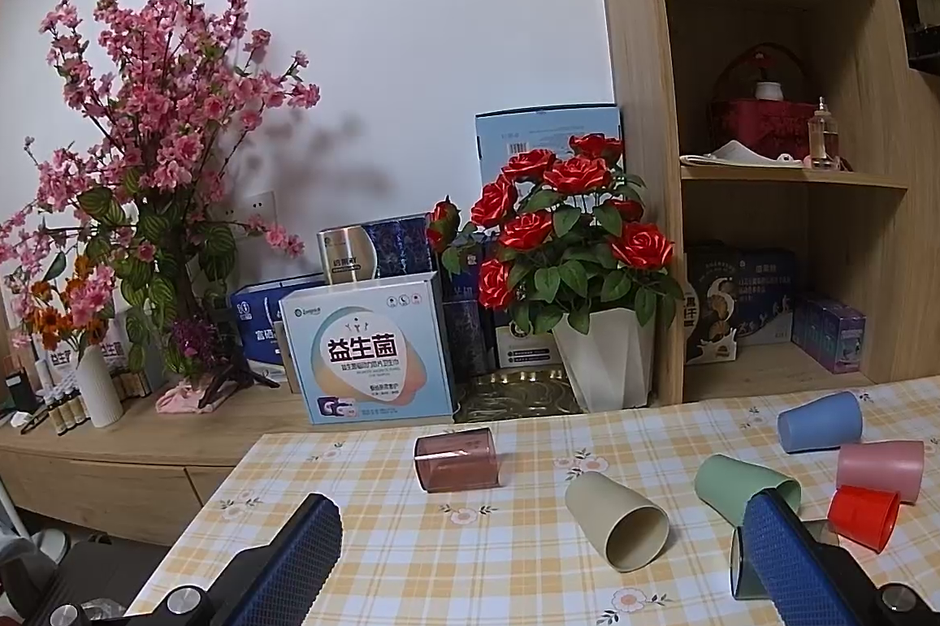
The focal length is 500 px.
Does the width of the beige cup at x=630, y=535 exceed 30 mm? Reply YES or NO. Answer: YES
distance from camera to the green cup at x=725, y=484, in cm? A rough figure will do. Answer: 47 cm.
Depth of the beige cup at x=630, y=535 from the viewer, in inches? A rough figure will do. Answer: Around 18 in.
